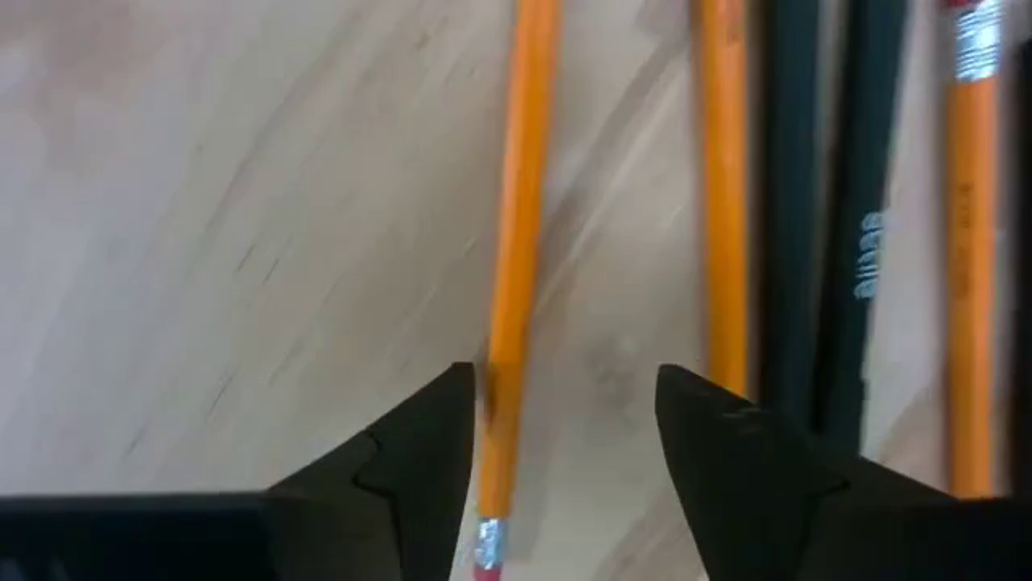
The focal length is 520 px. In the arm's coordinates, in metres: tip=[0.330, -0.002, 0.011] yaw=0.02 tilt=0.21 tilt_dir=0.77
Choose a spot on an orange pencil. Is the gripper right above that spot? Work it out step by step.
Orange pencil: pixel (515, 276)
Where the gripper would land: (562, 376)
Error right in the picture ≈ -0.012 m
Error up in the picture ≈ 0.023 m
Picture right, in the arm's axes = (cos(yaw), sin(yaw)) = (cos(0.02), sin(0.02)) = (1.000, 0.020)
Picture up, in the arm's axes = (-sin(yaw), cos(yaw)) = (-0.020, 1.000)
Move = error right × picture right + error up × picture up = -0.012 × (1.000, 0.020) + 0.023 × (-0.020, 1.000) = (-0.012, 0.023) m
New position = tip + move = (0.330, -0.002) + (-0.012, 0.023) = (0.318, 0.021) m
Length of the move = √((-0.012)² + 0.023²) = 0.026 m
Lined up (within 0.02 m)? 0.026 ≥ 0.02, so no
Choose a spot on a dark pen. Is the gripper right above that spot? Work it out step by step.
Dark pen: pixel (853, 226)
Where the gripper would land: (562, 376)
Error right in the picture ≈ 0.058 m
Error up in the picture ≈ 0.033 m
Picture right, in the arm's axes = (cos(yaw), sin(yaw)) = (cos(0.02), sin(0.02)) = (1.000, 0.020)
Picture up, in the arm's axes = (-sin(yaw), cos(yaw)) = (-0.020, 1.000)
Move = error right × picture right + error up × picture up = 0.058 × (1.000, 0.020) + 0.033 × (-0.020, 1.000) = (0.057, 0.034) m
New position = tip + move = (0.330, -0.002) + (0.057, 0.034) = (0.387, 0.032) m
Length of the move = √(0.057² + 0.034²) = 0.066 m
Lined up (within 0.02 m)? 0.066 ≥ 0.02, so no
